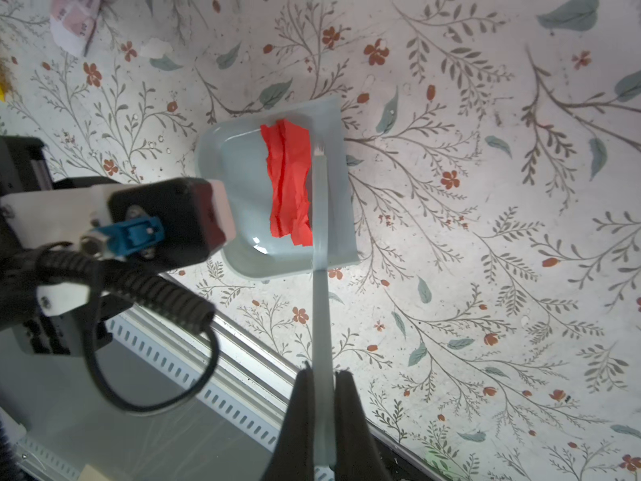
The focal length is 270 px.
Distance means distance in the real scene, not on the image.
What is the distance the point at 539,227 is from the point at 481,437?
8.48 inches

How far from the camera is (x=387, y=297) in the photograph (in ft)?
0.833

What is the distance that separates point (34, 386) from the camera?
0.436 m

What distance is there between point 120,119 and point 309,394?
0.297 m

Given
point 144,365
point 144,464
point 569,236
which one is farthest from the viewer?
point 144,464

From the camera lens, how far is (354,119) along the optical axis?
8.33 inches

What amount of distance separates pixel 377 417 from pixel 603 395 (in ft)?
0.680

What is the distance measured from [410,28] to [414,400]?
31.6 cm

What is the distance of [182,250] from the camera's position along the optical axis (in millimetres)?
110

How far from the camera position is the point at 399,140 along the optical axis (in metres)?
0.209

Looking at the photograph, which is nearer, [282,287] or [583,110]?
[583,110]

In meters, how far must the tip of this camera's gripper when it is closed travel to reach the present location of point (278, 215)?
0.144

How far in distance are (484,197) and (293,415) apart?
0.677ft

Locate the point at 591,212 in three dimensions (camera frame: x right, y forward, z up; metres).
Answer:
(0.202, 0.195, 0.019)

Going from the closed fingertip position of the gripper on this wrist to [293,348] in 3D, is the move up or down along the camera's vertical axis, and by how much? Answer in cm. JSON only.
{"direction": "down", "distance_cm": 6.3}

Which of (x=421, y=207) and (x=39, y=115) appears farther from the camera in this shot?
(x=39, y=115)

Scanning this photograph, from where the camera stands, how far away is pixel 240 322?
11.92 inches

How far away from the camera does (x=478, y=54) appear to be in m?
0.181

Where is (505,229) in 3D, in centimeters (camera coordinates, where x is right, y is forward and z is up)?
(14.8, 21.2, 0.8)

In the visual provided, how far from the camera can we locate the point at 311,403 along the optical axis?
7.7cm

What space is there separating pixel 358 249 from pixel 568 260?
0.543ft

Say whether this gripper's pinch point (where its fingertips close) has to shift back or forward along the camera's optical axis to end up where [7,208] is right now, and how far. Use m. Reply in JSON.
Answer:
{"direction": "forward", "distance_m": 0.027}

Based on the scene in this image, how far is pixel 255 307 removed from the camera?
0.292 metres

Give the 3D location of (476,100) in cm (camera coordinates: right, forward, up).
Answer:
(11.3, 19.0, 9.5)

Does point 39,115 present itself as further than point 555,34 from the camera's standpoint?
Yes

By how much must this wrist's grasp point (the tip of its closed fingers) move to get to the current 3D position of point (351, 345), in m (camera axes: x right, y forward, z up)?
(0.031, 0.184, -0.053)

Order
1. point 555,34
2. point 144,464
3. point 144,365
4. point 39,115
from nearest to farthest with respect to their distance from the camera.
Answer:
point 555,34 → point 39,115 → point 144,365 → point 144,464
